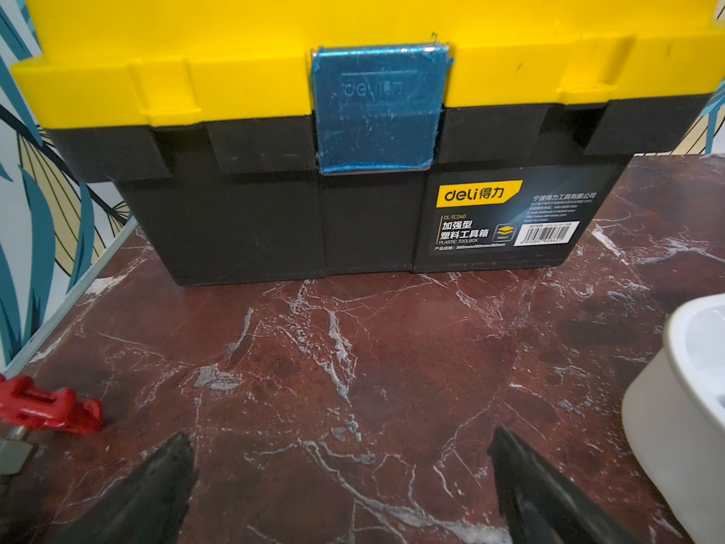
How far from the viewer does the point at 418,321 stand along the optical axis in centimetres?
22.9

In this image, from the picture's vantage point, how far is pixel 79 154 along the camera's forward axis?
150mm

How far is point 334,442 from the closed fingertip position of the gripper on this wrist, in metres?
0.09

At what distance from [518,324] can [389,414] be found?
4.55 inches

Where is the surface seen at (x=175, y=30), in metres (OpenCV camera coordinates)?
(-0.086, -0.103, 0.133)

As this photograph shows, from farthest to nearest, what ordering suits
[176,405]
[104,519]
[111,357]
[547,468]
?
[111,357] → [176,405] → [547,468] → [104,519]

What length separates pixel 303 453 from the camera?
16.7cm

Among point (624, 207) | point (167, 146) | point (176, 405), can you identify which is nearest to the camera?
point (167, 146)

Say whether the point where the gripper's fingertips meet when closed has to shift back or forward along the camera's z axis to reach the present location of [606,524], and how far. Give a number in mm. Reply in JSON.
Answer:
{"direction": "back", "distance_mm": 32}

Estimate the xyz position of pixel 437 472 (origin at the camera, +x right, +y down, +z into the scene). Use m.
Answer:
(0.039, 0.098, 0.163)

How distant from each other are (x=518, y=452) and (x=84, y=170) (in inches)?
9.00

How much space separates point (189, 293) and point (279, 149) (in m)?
0.15

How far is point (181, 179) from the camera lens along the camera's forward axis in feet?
0.57

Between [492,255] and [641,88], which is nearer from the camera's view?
[641,88]

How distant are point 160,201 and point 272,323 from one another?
0.11m

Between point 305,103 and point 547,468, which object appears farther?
point 305,103

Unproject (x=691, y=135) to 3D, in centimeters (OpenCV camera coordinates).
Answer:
(43.1, -16.9, 43.2)

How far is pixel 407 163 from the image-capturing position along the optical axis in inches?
6.78

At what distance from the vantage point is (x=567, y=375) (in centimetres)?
20.3

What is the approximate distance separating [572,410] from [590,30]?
0.19 meters

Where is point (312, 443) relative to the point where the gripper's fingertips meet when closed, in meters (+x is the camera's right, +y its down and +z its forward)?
(-0.022, 0.040, 0.075)

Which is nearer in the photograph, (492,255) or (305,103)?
(305,103)

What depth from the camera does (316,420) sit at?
0.18m

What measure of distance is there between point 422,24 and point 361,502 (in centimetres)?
21.5

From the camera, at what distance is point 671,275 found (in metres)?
0.27

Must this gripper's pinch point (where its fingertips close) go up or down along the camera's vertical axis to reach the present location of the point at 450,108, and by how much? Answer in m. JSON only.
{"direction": "up", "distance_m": 0.127}

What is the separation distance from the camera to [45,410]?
0.13 m
